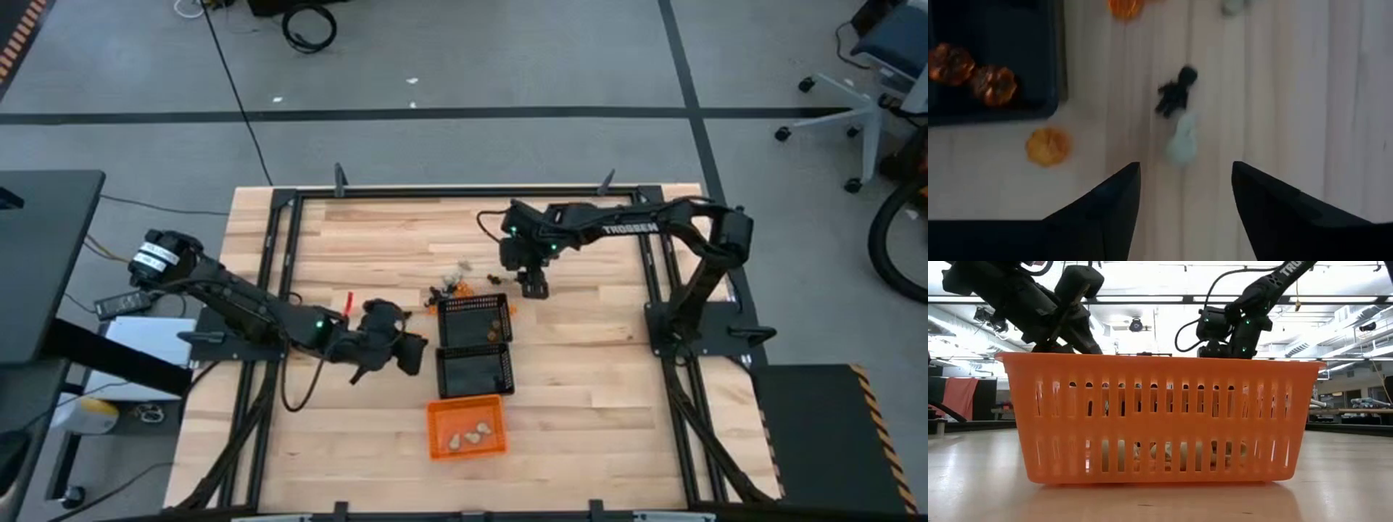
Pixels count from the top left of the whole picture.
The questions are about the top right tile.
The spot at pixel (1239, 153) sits 0.157 metres from the camera.
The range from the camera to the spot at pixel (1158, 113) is 0.154 metres.
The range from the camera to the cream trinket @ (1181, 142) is 0.155 metres.
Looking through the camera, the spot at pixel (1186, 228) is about 0.156 metres away.
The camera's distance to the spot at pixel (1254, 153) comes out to 0.157 metres.
